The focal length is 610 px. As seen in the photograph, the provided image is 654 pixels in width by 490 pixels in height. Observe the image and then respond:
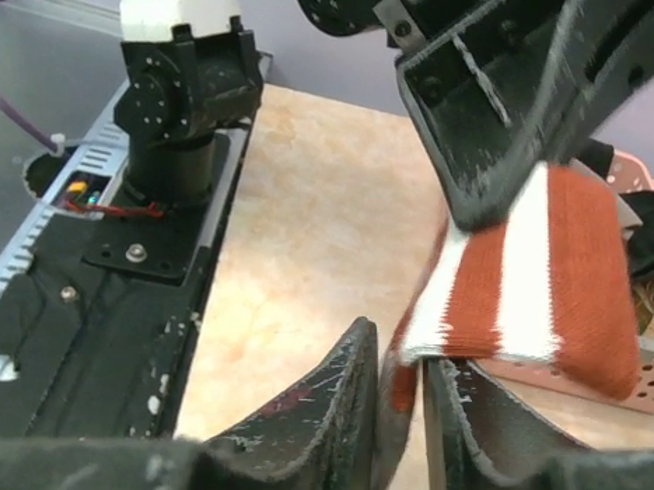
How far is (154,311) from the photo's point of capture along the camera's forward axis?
17.11 inches

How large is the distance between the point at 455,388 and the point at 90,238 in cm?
41.6

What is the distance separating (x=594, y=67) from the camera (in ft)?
0.54

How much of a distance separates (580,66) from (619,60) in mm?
19

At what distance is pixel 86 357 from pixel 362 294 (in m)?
0.20

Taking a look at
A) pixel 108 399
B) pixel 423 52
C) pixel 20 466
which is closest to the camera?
pixel 20 466

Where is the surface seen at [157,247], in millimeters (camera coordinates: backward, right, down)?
(-472, -123, 2)

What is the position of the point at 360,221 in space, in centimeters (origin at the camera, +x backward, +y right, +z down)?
(-56.2, 3.3, -2.1)

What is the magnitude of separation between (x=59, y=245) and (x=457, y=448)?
0.43m

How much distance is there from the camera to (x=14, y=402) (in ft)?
1.19

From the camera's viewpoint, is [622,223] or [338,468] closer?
[338,468]

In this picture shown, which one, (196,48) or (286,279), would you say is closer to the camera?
(196,48)

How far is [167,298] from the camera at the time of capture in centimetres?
44.6

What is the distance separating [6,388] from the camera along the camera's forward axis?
367 millimetres

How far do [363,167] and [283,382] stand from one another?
0.28 meters

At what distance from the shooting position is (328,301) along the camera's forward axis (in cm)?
47.7

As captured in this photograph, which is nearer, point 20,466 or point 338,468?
point 20,466

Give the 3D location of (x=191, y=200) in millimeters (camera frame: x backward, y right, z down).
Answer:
(-507, -107, -35)

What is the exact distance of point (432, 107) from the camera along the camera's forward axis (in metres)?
0.19

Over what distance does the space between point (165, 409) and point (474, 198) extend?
29.4 cm

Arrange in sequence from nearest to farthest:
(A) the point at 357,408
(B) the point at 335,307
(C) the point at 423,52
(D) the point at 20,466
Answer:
(D) the point at 20,466, (A) the point at 357,408, (C) the point at 423,52, (B) the point at 335,307

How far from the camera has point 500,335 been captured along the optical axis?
108mm

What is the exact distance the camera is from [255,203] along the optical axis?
1.799 ft
